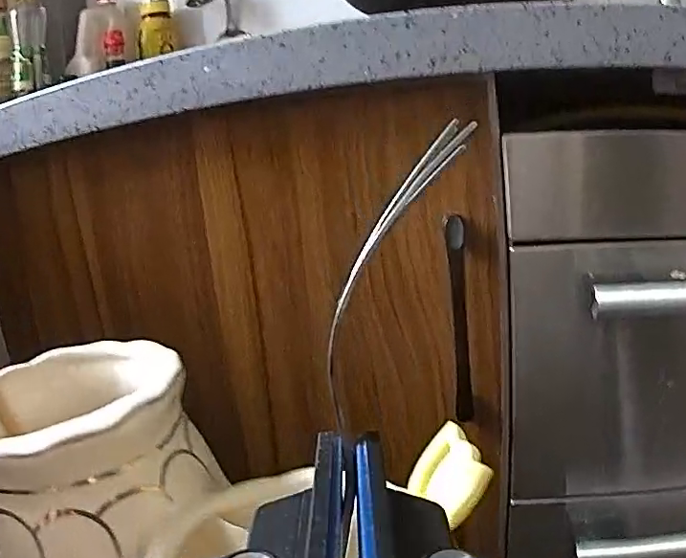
> Estimate the distance that separates the spot at pixel [606, 187] and the spot at pixel [251, 322]. Measure in centimeters. A rough figure will do. Spell it out.
twenty-eight centimetres
> Could you estimate how far the spot at pixel [606, 187] is from the camera (centimeters)? A rough figure will do. Spell it out.
thirty-seven centimetres
> Identify the one closer to the camera: the spot at pixel [74, 333] or the spot at pixel [410, 241].
the spot at pixel [410, 241]
> What depth does the camera see the spot at pixel [546, 4] at (centimeters)? A rough figure will do. Spell it out.
thirty-two centimetres
> The spot at pixel [251, 322] — depth (centimeters)? A rough figure will do. Spell it out.
forty-five centimetres
